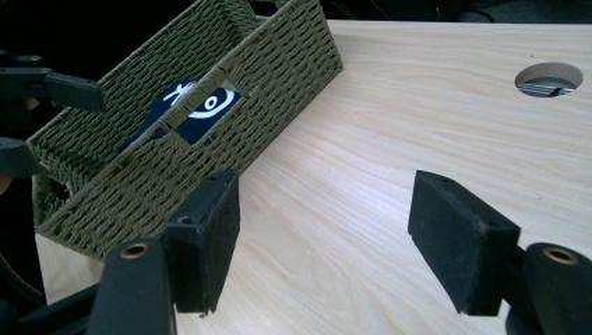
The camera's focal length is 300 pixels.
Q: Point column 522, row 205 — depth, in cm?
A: The z-distance from the camera to point column 522, row 205 is 23.0 centimeters.
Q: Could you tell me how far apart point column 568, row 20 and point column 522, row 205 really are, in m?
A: The direct distance between point column 568, row 20 and point column 522, row 205 works out to 1.466 meters.
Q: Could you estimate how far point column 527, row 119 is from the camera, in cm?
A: Point column 527, row 119 is at a depth of 27.1 centimeters.
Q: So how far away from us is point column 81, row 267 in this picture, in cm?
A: From the viewpoint of this photo, point column 81, row 267 is 40.8 centimeters away.
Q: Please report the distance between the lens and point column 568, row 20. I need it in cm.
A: Point column 568, row 20 has a depth from the camera of 120.1 centimeters.
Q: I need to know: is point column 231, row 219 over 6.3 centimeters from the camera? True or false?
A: True.
